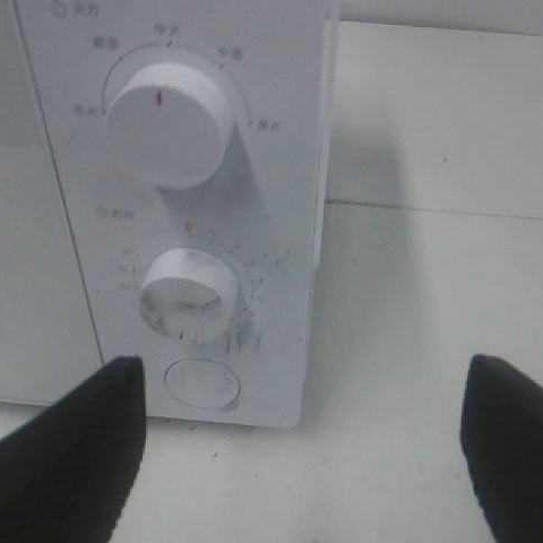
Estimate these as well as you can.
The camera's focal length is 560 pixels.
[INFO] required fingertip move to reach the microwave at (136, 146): Left 5.1 cm, up 3.9 cm and forward 7.6 cm.
